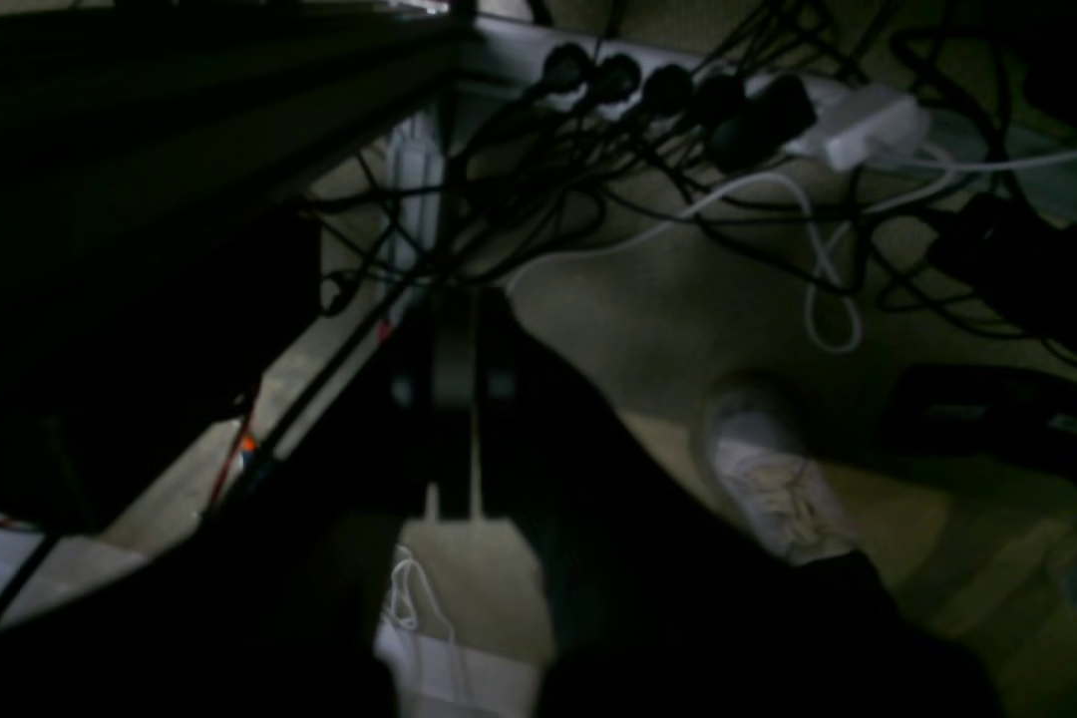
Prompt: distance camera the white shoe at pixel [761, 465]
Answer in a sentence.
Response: The white shoe at pixel [761, 465] appears at a camera distance of 641mm.

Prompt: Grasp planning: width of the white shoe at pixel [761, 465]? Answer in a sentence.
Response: A gripper closing on the white shoe at pixel [761, 465] needs an opening of about 102mm.

